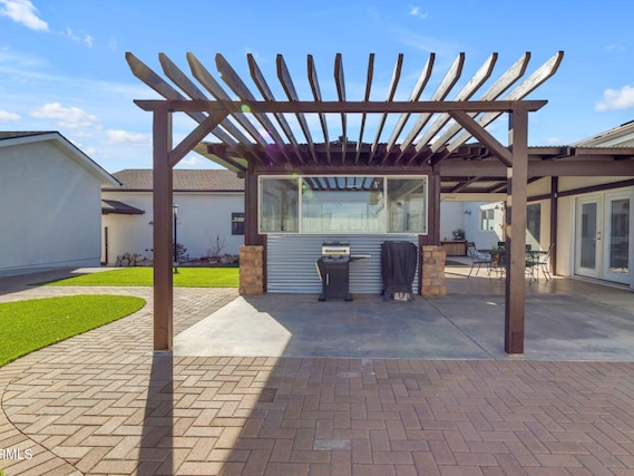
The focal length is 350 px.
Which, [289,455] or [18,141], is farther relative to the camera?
[18,141]

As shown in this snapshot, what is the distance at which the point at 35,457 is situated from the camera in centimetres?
193

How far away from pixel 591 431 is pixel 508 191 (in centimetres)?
233

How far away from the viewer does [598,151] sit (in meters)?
6.35

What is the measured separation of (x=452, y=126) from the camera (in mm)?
4438

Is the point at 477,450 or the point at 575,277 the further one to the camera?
the point at 575,277

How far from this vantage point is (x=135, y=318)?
504 cm

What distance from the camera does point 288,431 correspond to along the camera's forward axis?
2205 mm

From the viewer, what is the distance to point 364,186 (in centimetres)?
696

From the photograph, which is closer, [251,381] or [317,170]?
[251,381]

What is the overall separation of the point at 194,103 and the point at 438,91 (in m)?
2.45

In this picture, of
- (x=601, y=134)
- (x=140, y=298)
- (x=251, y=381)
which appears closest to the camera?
(x=251, y=381)

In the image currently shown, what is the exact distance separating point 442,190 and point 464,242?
6.38 metres

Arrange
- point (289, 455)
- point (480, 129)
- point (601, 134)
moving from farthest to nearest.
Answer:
1. point (601, 134)
2. point (480, 129)
3. point (289, 455)

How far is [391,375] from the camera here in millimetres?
3080

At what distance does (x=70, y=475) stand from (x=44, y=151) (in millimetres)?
12593

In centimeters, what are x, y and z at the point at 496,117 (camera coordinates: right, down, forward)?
(195, -131, 380)

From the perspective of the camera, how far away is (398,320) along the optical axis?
4.93 meters

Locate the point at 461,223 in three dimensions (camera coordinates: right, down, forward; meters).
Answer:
(7.09, -0.72, 17.12)

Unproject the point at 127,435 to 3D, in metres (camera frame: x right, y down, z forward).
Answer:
(-1.19, 1.24, 2.15)

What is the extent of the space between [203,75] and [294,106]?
3.16ft

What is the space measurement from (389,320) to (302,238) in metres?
2.65

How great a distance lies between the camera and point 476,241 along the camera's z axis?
1581 centimetres
